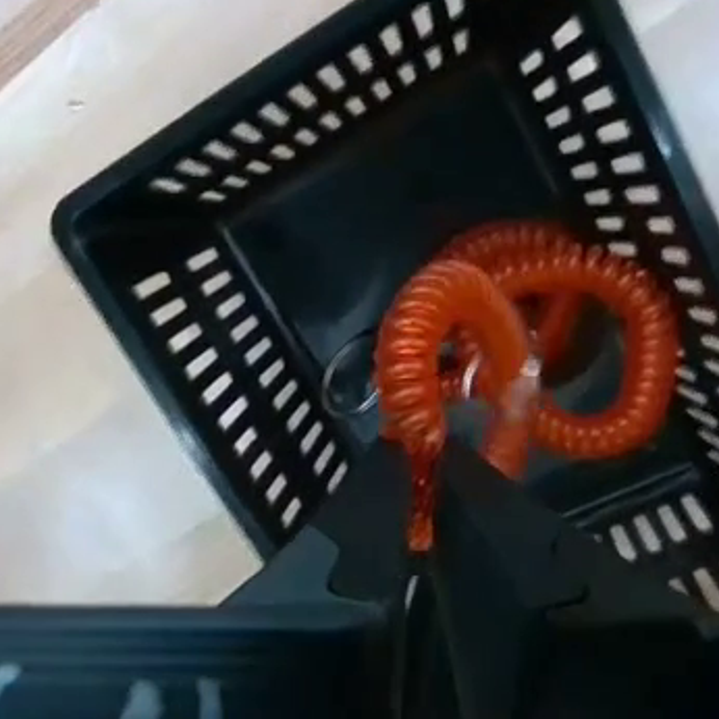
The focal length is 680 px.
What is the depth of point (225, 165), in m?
0.152
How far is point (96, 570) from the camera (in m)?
0.227
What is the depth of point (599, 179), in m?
0.151
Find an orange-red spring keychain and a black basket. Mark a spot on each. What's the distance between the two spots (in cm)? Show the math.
Orange-red spring keychain: at (512, 260), depth ≈ 15.9 cm
Black basket: at (456, 111), depth ≈ 17.0 cm
Offset in the image plane ≈ 4.1 cm
Depth offset = 17.0 − 15.9 = 1.1 cm
Straight-line distance = √(offset in the image plane² + depth offset²) = √(4.1² + 1.1²) = 4.2 cm
